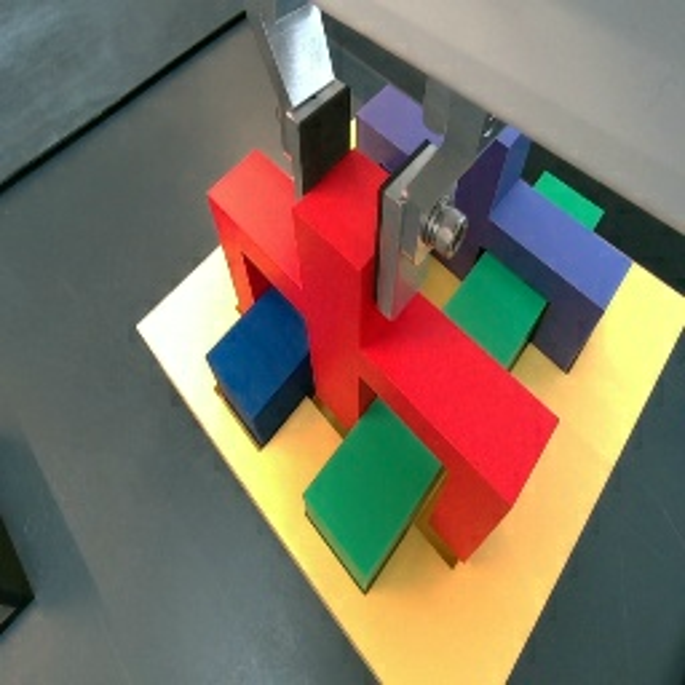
[request] Could you check which is nearer to the camera, the spot at pixel [309, 84] or the spot at pixel [124, 81]?
(A) the spot at pixel [309, 84]
(B) the spot at pixel [124, 81]
[reply] A
[request] Guess how far the spot at pixel [389, 426] is from the lens.
(A) 18.7 cm
(B) 167.9 cm
(C) 38.9 cm
(D) 80.8 cm
[reply] A
[request] I want the one farther from the camera, the spot at pixel [36, 317] or the spot at pixel [485, 231].
(A) the spot at pixel [485, 231]
(B) the spot at pixel [36, 317]
[reply] B
